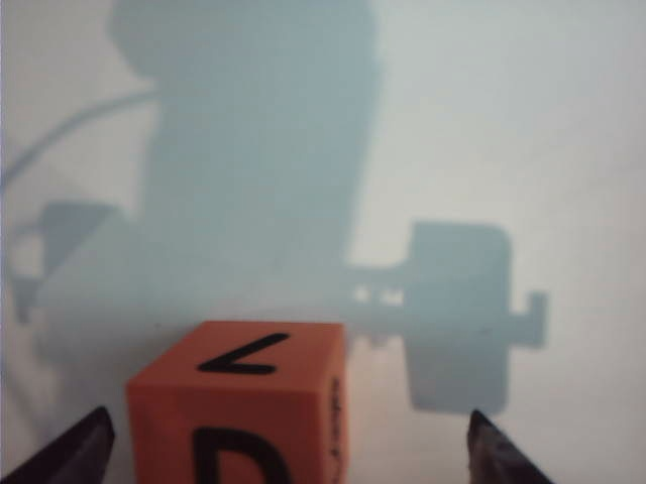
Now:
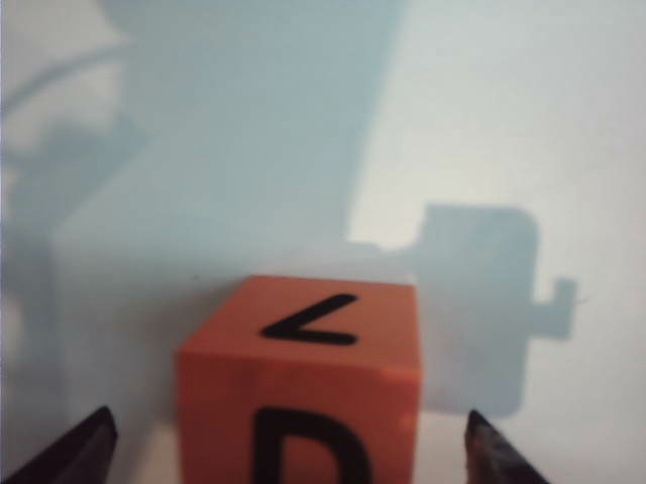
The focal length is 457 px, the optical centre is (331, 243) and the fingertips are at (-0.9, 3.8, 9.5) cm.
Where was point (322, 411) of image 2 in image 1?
[246, 429]
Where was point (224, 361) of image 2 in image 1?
[165, 390]
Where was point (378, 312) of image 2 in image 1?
[300, 346]
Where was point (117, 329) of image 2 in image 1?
[92, 371]
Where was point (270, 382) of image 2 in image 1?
[201, 407]
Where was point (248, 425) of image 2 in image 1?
[188, 442]
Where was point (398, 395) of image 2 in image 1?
[304, 414]
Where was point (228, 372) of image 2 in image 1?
[169, 399]
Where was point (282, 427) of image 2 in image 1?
[214, 443]
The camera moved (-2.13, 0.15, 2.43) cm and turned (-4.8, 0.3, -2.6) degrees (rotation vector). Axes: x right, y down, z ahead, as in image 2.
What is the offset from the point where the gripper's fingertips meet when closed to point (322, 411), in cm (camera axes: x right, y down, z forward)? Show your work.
Match in image 1: (246, 429)
Lens distortion: small
Without the rotation = (246, 429) rotated by (4.8, -0.3, 2.6) degrees = (239, 382)
Shift in x = 239 − 322 = -83 px
Pixels from centre = 239 − 331 = -92 px
Depth = (focal length × move right − pixels from centre × move ahead) / shift = (457 × (-2.13) − (-92) × 2.43) / (-83) = (-973.41 − (-223.56)) / (-83) = -749.85 / (-83) = 9.0 cm
Right of the camera = (x − centre x) × depth / focal length = (322 − 331) × 9.0 / 457 = -0.2 cm
Down from the camera = (y − centre y) × depth / focal length = (411 − 243) × 9.0 / 457 = 3.3 cm
From the fingertips = (right, down, depth) − fingertips = (-0.2, 3.3, 9.0) − (-0.9, 3.8, 9.5) = (0.7, -0.5, -0.5) cm
Between the fingers? yes
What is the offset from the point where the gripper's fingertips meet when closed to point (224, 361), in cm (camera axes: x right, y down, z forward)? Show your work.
Match in image 1: (165, 390)
Lens distortion: small
Without the rotation = (165, 390) rotated by (4.8, -0.3, 2.6) degrees = (160, 342)
Shift in x = 160 − 224 = -64 px
Pixels from centre = 160 − 331 = -171 px
Depth = (focal length × move right − pixels from centre × move ahead) / shift = (457 × (-2.13) − (-171) × 2.43) / (-64) = (-973.41 − (-415.53)) / (-64) = -557.88 / (-64) = 8.7 cm
Right of the camera = (x − centre x) × depth / focal length = (224 − 331) × 8.7 / 457 = -2.0 cm
Down from the camera = (y − centre y) × depth / focal length = (361 − 243) × 8.7 / 457 = 2.2 cm
From the fingertips = (right, down, depth) − fingertips = (-2.0, 2.2, 8.7) − (-0.9, 3.8, 9.5) = (-1.1, -1.6, -0.8) cm
Between the fingers? maybe
